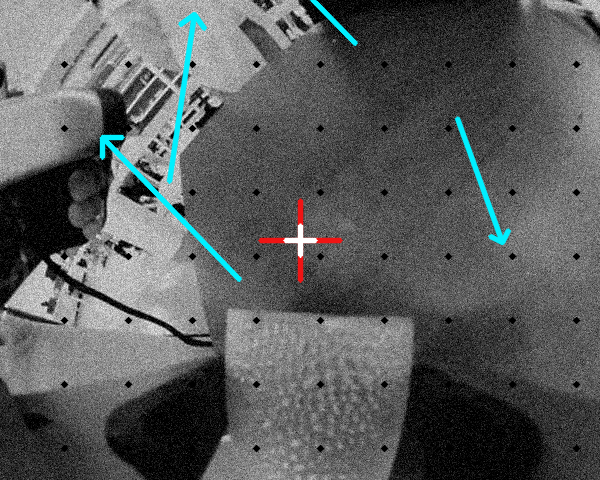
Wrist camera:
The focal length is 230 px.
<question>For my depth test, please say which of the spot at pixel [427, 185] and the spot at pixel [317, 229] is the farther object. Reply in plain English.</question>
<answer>Probably the spot at pixel [317, 229].</answer>
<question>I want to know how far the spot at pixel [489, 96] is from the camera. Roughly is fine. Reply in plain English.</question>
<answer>It's about 5 in away.</answer>
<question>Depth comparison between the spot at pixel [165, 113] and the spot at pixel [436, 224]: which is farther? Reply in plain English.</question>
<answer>The spot at pixel [165, 113] lies farther out.</answer>
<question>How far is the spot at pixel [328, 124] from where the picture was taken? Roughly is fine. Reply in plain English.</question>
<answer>Close to 9 in.</answer>
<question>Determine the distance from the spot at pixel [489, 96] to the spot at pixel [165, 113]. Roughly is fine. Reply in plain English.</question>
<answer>Approximately 68 in.</answer>
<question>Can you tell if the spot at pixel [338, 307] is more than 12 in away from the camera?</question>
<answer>no</answer>
